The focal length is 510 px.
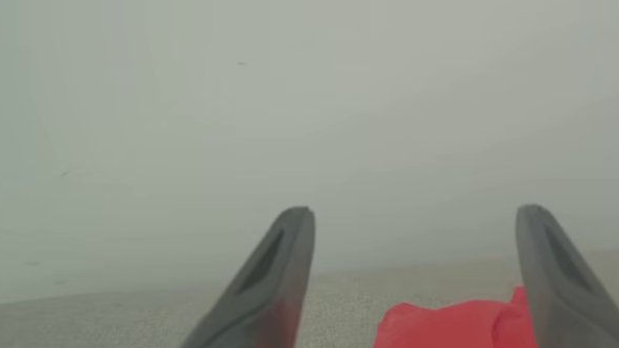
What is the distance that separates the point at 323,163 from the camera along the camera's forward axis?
2.003ft

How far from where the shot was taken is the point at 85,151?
62.5 cm

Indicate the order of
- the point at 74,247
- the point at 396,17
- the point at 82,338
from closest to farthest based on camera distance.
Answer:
1. the point at 82,338
2. the point at 396,17
3. the point at 74,247

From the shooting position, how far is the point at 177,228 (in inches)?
25.60

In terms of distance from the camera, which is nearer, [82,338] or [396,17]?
[82,338]

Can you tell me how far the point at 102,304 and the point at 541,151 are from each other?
1.596 feet

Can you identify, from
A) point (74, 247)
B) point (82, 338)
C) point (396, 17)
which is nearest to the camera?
point (82, 338)

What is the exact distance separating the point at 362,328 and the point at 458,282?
0.102m

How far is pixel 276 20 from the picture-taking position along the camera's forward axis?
56.2cm

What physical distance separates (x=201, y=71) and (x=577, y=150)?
1.475 feet

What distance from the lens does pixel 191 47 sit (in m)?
0.577

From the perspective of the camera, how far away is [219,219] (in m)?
0.642

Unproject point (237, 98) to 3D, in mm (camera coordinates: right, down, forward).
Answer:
(-75, -83, 592)

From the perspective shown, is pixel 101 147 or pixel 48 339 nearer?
pixel 48 339

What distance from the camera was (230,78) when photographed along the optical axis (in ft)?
1.921

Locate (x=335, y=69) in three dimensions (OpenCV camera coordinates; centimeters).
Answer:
(2.9, -11.6, 57.4)

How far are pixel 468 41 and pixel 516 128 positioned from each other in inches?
4.80

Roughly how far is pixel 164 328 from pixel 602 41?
0.538 metres

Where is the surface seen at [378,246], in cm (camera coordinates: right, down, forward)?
(8.6, 9.2, 64.3)

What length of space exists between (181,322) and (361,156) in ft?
0.924

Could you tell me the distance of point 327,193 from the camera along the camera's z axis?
0.623 meters

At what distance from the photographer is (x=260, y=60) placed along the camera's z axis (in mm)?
577

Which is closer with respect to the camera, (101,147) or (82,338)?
(82,338)
